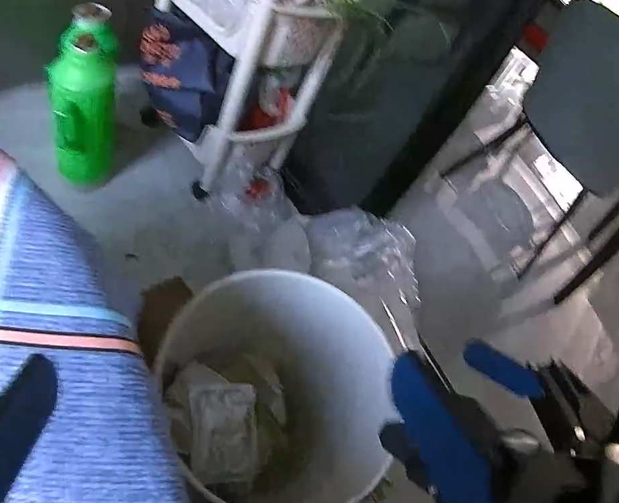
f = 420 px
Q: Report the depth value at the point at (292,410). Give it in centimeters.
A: around 45.6 cm
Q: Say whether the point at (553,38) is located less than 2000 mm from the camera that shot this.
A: yes
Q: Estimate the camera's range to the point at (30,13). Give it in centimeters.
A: around 69.8 cm
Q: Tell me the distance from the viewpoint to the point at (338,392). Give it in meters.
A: around 0.397 m
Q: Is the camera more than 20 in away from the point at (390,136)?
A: yes
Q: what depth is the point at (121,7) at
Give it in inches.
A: around 33.7 in
